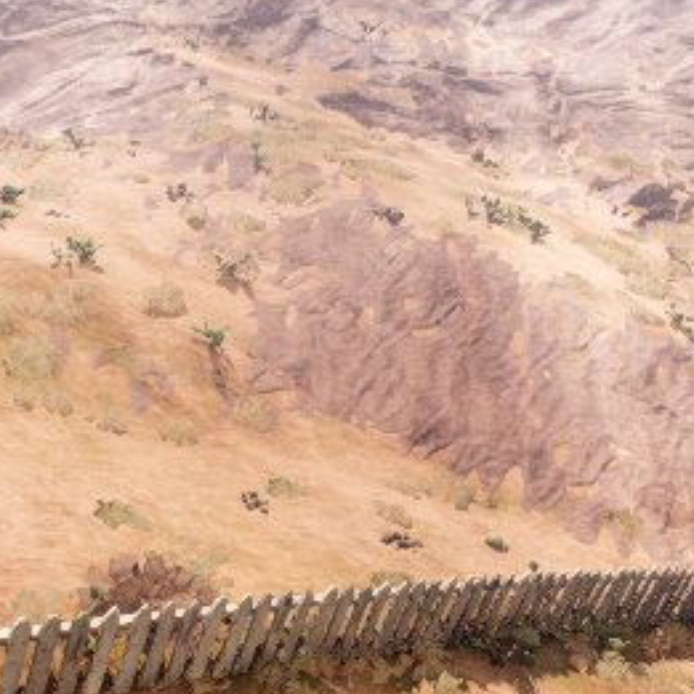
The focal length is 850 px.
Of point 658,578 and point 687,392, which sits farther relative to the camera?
point 687,392

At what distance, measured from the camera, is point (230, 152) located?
21.8m

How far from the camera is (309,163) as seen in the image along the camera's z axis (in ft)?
71.8

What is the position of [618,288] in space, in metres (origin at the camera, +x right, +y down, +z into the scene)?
(6.15, -1.20, 20.54)

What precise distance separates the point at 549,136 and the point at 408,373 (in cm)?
1752

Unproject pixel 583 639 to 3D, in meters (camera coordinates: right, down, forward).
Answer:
(2.97, 3.74, 10.65)

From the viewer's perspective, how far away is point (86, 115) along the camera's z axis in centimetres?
2551

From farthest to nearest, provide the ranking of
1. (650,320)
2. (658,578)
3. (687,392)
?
(650,320), (687,392), (658,578)

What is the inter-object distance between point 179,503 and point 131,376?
3.21 meters

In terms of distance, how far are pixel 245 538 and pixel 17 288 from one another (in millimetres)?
6397

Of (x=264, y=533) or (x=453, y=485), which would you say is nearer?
(x=264, y=533)

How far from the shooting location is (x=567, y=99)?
1318 inches

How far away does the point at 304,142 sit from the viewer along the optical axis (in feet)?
76.4

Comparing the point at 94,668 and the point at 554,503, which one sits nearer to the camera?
the point at 94,668

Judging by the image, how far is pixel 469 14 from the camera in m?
40.0

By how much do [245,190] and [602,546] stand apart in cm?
1119

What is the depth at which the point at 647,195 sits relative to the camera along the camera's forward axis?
28.0 meters

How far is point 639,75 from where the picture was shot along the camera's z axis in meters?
35.7

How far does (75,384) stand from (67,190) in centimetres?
770

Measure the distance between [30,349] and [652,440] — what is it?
37.2ft

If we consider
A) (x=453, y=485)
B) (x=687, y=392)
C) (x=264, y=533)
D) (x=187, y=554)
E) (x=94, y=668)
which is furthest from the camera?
(x=687, y=392)

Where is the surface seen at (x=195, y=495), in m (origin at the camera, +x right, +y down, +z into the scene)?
(-1.98, 1.95, 10.71)

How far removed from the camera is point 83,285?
14.5 meters
